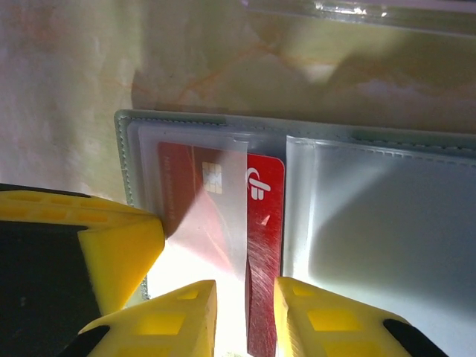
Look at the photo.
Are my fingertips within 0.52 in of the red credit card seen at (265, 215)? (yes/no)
No.
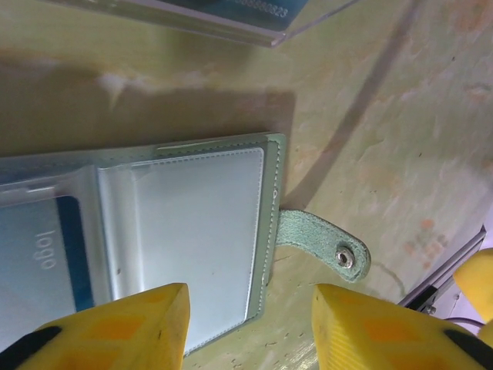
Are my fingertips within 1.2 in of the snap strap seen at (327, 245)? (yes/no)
No.
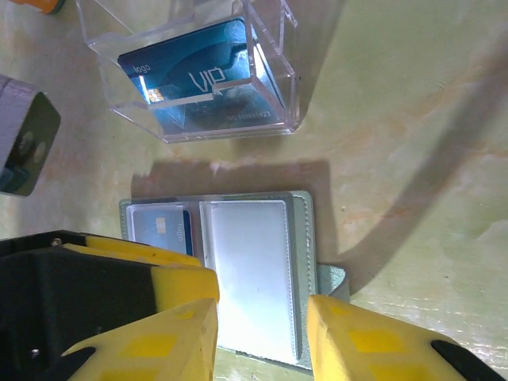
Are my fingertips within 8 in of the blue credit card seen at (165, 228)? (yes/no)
Yes.
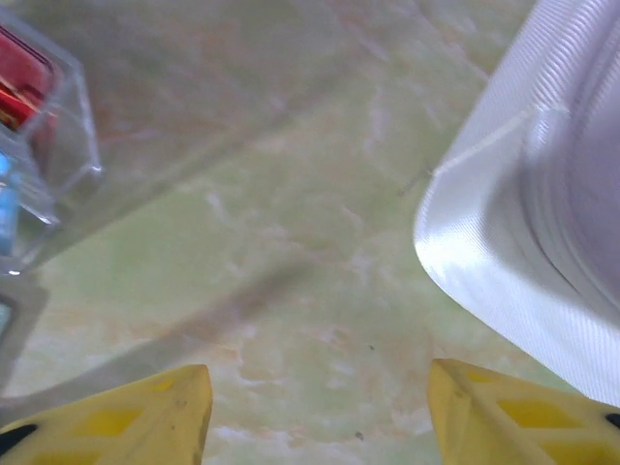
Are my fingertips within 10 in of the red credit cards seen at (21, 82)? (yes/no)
Yes.
